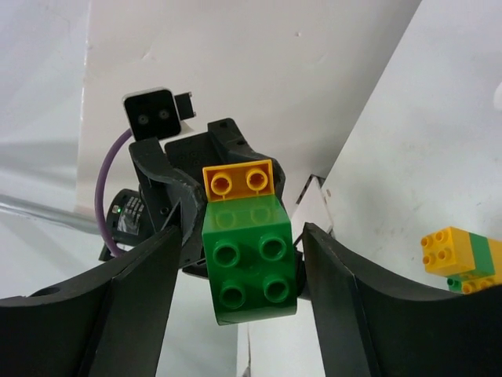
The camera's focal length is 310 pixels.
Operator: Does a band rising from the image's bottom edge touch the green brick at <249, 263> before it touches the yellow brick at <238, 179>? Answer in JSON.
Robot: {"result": "yes"}
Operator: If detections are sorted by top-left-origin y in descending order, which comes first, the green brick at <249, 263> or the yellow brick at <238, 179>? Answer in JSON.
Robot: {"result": "the green brick"}
